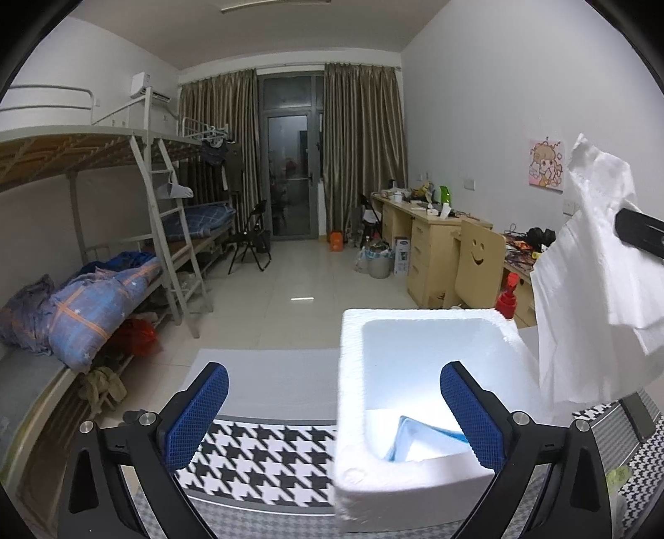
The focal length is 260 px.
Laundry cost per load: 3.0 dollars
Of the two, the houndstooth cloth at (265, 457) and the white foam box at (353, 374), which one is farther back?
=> houndstooth cloth
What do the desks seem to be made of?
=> They seem to be made of light-coloured wood.
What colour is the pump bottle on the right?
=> Red
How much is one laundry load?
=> One laundry load costs 3.0 dollars.
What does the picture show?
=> A dorm-like room with bunk beds on the left, desks on the right, and a gripper in front of an open white box on a patterned surface.
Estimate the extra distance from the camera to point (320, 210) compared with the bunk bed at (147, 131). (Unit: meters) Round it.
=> 2.4
